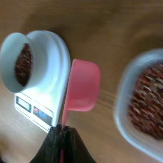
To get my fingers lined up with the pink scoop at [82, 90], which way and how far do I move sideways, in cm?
1.2 cm right, more or less.
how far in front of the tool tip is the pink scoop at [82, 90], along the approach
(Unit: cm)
Close to 2.6 cm.
